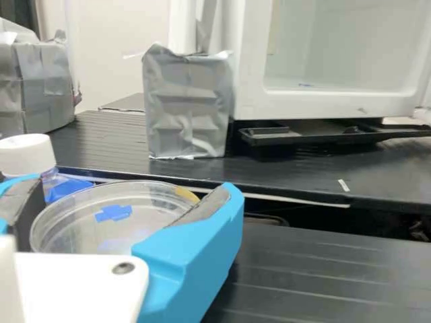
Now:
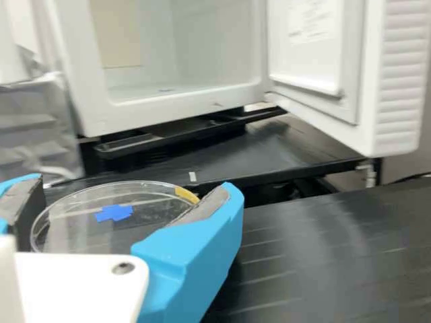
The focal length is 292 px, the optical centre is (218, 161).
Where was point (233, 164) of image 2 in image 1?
[387, 183]
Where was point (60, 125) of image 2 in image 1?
[219, 103]
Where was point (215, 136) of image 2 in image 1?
[350, 144]
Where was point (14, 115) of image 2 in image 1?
[185, 86]
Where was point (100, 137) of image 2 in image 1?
[241, 121]
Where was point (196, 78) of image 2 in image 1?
[326, 76]
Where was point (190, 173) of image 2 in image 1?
[339, 181]
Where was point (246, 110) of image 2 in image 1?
[384, 122]
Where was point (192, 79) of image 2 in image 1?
[321, 77]
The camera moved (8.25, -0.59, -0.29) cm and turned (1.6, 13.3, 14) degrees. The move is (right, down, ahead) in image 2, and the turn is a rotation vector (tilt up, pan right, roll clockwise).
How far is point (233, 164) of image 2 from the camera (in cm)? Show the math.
Same point in image 1: (387, 183)
Lens distortion: small
With the camera's turn undone = (387, 183) rotated by (-1.6, -13.3, -14) degrees = (308, 159)
Disparity in x = 308 - 233 = 75 px
Pixels from centre = 308 - 218 = 90 px
Depth = (focal length * move right - pixels from centre * move ahead) / disparity = (292 * 8.25 - 90 * (-0.29)) / 75 = (2409 - (-26.1)) / 75 = 2435.1 / 75 = 32.5 cm
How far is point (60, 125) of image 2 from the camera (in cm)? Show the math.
Same point in image 1: (219, 103)
Lens distortion: small
With the camera's turn undone = (219, 103) rotated by (-1.6, -13.3, -14) degrees = (137, 120)
Disparity in x = 137 - 60 = 77 px
Pixels from centre = 137 - 218 = -81 px
Depth = (focal length * move right - pixels from centre * move ahead) / disparity = (292 * 8.25 - (-81) * (-0.29)) / 77 = (2409 - 23.49) / 77 = 2385.51 / 77 = 31.0 cm
